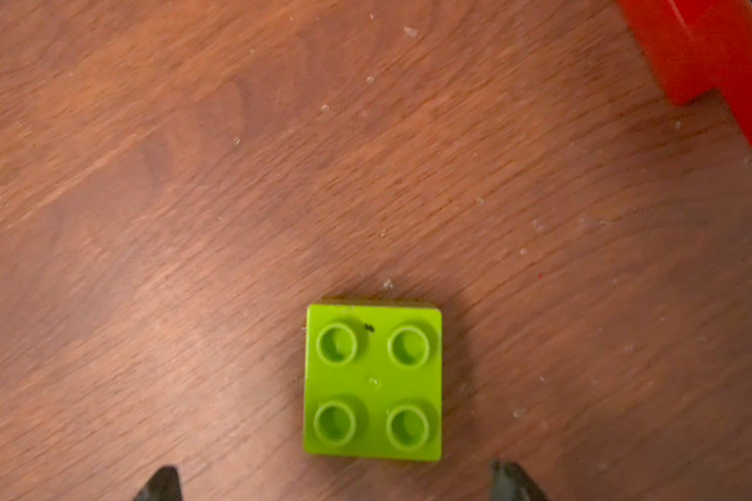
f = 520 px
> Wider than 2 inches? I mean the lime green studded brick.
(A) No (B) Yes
A
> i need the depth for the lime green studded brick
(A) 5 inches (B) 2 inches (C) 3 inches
A
